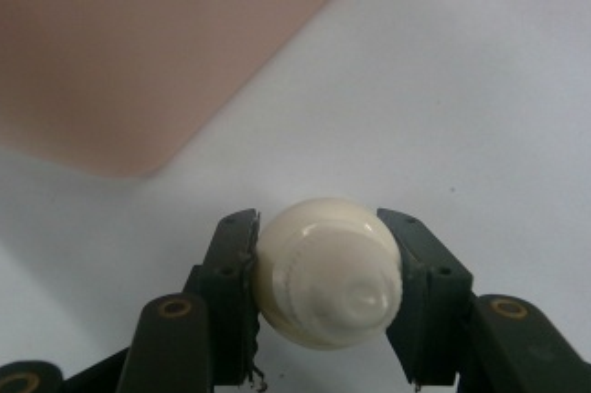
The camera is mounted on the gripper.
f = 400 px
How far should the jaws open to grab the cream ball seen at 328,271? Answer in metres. 0.029 metres
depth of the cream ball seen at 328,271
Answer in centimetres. 7.4 centimetres
